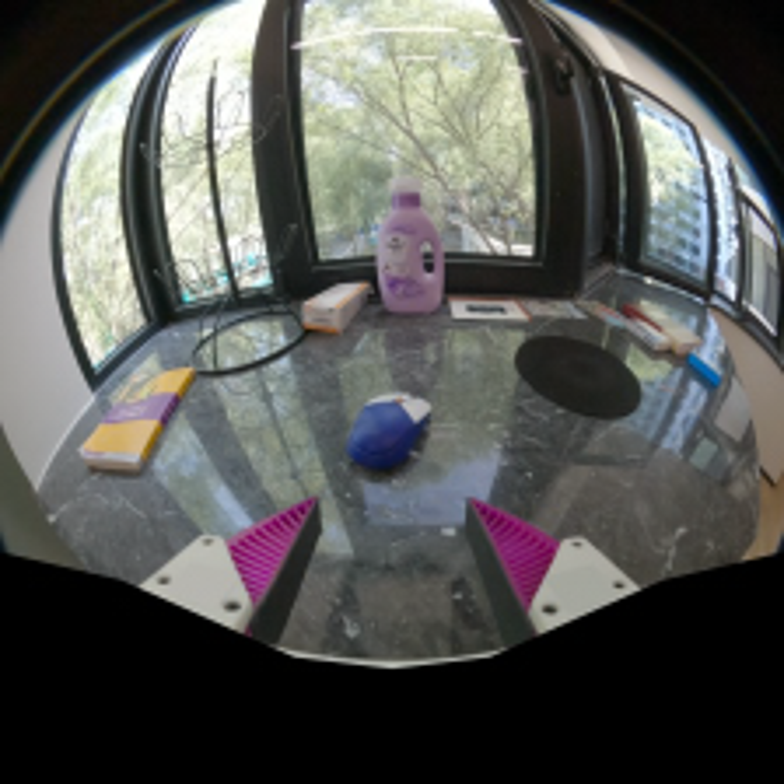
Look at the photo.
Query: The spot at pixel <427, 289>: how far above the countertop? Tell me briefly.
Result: Its height is 5.2 centimetres.
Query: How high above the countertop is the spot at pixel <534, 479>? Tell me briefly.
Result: Its height is 0.0 centimetres.
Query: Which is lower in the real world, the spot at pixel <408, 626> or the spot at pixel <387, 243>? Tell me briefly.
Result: It's the spot at pixel <408, 626>.
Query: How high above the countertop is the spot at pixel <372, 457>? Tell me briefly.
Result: It's 1.8 centimetres up.
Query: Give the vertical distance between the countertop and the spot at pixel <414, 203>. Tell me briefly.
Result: It's 22.0 centimetres up.
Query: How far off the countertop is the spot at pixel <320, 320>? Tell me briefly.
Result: It's 2.9 centimetres up.
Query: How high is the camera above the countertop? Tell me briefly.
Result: The camera is at 23.1 centimetres.
